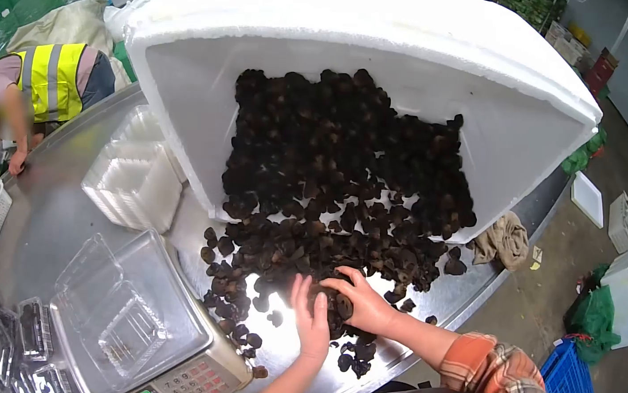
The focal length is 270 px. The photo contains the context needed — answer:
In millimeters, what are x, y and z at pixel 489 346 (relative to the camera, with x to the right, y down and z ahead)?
(246, 206, 277)

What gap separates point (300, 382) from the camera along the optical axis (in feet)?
1.17

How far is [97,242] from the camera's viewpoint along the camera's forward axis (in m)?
0.41

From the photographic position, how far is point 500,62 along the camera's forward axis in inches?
7.53

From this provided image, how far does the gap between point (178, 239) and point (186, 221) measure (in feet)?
0.15

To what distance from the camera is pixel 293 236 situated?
51.7 cm

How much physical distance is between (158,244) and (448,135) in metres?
0.67

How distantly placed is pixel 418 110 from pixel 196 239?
1.968ft

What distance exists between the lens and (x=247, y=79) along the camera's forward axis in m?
0.54

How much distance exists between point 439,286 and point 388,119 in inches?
15.80

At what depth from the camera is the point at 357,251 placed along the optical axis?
1.718 feet

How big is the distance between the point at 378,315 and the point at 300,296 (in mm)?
135

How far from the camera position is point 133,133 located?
538 millimetres

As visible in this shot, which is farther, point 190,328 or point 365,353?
point 365,353

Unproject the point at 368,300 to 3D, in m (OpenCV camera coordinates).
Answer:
(0.089, 0.168, 0.413)

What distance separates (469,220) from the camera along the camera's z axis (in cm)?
50.7

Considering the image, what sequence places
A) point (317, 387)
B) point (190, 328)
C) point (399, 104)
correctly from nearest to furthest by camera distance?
point (190, 328) < point (317, 387) < point (399, 104)

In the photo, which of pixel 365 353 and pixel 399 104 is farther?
pixel 399 104

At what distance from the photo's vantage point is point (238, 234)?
53.6cm

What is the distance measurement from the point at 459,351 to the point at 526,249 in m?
0.41

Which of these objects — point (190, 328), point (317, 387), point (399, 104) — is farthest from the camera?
point (399, 104)

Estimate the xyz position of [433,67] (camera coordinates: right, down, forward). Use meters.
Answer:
(0.254, -0.270, 0.488)
